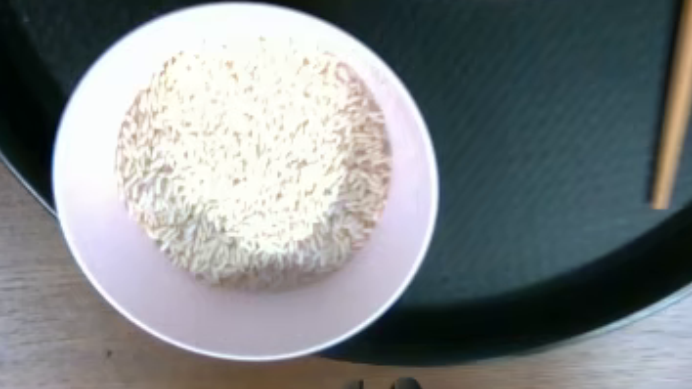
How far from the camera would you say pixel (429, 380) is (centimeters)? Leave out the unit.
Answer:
29
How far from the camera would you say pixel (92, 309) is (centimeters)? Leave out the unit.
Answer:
28
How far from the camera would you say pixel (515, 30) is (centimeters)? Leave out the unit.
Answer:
23
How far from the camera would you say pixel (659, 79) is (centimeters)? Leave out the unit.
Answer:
24
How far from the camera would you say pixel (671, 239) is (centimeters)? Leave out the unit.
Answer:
26
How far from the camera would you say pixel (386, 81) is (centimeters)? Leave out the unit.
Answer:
19
